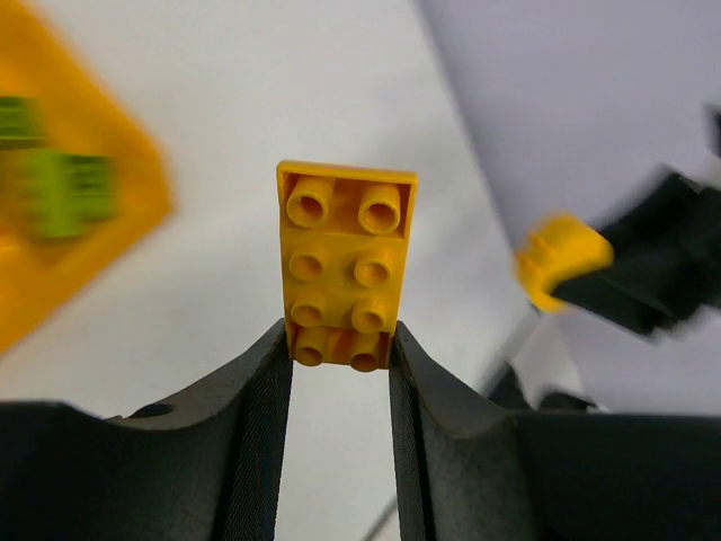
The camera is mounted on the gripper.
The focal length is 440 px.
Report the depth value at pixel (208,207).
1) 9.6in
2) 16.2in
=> 2
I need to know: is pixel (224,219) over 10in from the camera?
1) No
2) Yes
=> 2
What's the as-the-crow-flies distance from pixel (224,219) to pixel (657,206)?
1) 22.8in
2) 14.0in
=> 2
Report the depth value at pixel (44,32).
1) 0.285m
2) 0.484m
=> 1
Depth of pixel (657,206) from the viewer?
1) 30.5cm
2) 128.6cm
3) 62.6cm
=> 1
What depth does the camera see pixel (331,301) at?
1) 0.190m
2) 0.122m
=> 2
